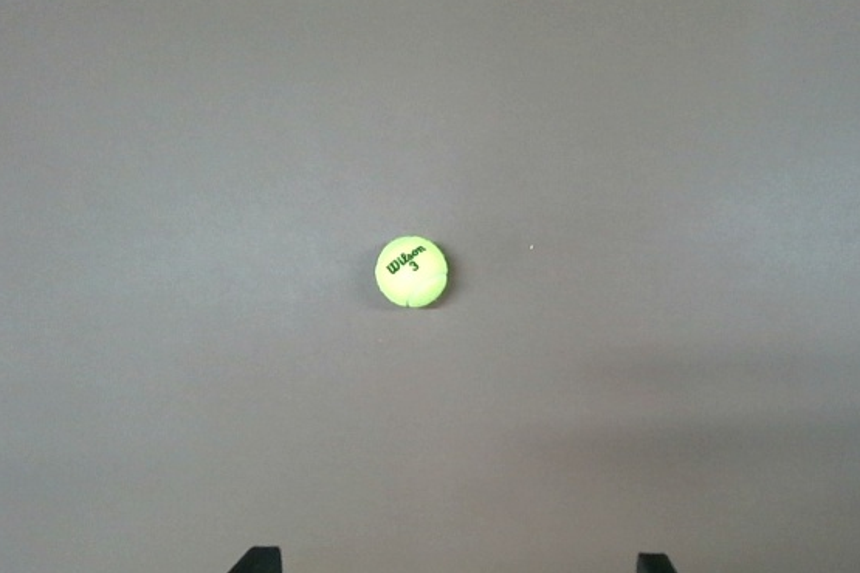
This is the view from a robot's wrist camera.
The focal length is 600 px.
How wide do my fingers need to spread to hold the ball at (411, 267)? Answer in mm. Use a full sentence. A gripper closing on the ball at (411, 267) needs an opening of about 67 mm.
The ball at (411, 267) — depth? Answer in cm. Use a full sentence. The estimated depth of the ball at (411, 267) from the camera is 55.7 cm.
